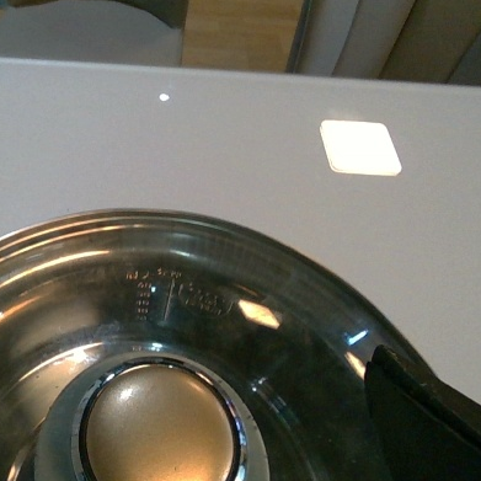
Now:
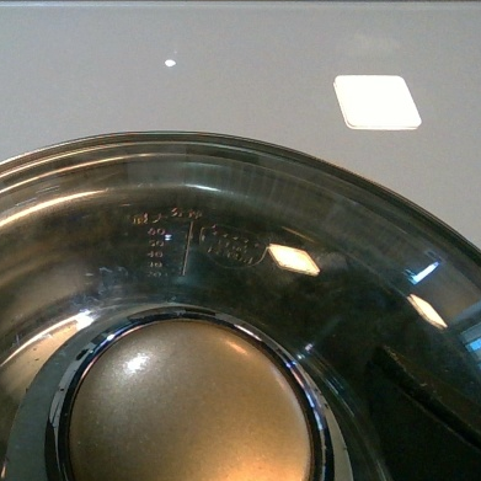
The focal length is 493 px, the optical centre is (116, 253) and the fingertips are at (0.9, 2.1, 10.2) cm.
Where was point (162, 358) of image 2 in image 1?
[145, 390]
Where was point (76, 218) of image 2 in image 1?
[80, 273]
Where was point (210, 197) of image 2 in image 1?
[190, 261]
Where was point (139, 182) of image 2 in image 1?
[132, 247]
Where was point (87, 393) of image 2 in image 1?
[97, 411]
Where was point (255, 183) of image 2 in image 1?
[226, 254]
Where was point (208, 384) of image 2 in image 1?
[173, 408]
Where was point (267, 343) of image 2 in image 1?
[216, 386]
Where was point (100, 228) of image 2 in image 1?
[98, 281]
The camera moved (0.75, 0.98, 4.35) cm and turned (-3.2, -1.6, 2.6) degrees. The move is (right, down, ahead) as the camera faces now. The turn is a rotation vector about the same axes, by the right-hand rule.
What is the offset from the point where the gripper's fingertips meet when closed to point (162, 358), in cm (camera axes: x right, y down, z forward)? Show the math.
Same point in image 1: (145, 390)
Lens distortion: small
Without the rotation = (145, 390) rotated by (3.2, 1.6, -2.6) degrees = (164, 359)
Parallax in x = 164 - 162 = 2 px, too small to triangulate
Depth: about 8.6 cm
Right of the camera = (x - centre x) * depth / focal length = (162 - 116) * 8.6 / 493 = 0.8 cm
Down from the camera = (y - centre y) * depth / focal length = (358 - 253) * 8.6 / 493 = 1.8 cm
From the fingertips = (right, down, depth) - fingertips = (0.8, 1.8, 8.6) - (0.9, 2.1, 10.2) = (-0.1, -0.3, -1.6) cm
Would closing now pinch that exact spot? maybe
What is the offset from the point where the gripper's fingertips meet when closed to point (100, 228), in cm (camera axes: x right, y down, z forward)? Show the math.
Same point in image 1: (98, 281)
Lens distortion: small
Without the rotation = (98, 281) rotated by (3.2, 1.6, -2.6) degrees = (112, 254)
Parallax in y = 254 - 228 = 26 px
Pixels from centre = 254 - 253 = 1 px
Depth = (focal length * move down - pixels from centre * move ahead) / parallax = (493 * 0.98 - 1 * 4.35) / 26 = (483.14 - 4.35) / 26 = 478.79 / 26 = 18.4 cm
Right of the camera = (x - centre x) * depth / focal length = (100 - 116) * 18.4 / 493 = -0.6 cm
Down from the camera = (y - centre y) * depth / focal length = (228 - 253) * 18.4 / 493 = -0.9 cm
From the fingertips = (right, down, depth) - fingertips = (-0.6, -0.9, 18.4) - (0.9, 2.1, 10.2) = (-1.5, -3.0, 8.2) cm
Would closing now pinch that exact spot? no
